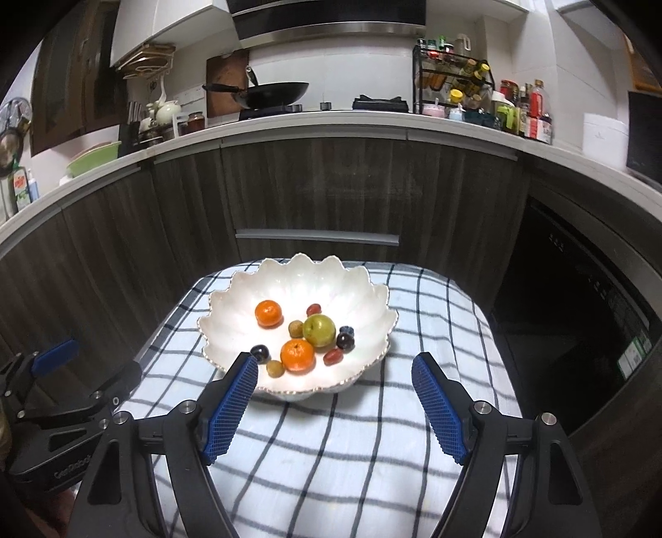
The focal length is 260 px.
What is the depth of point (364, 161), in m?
0.672
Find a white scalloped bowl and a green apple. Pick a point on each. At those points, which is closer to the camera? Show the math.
White scalloped bowl: at (232, 306), depth ~ 40.1 cm
Green apple: at (318, 330), depth ~ 34.8 cm
Depths: 34.8 < 40.1
Closer to the camera: green apple
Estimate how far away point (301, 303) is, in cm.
45.5
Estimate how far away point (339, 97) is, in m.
0.979
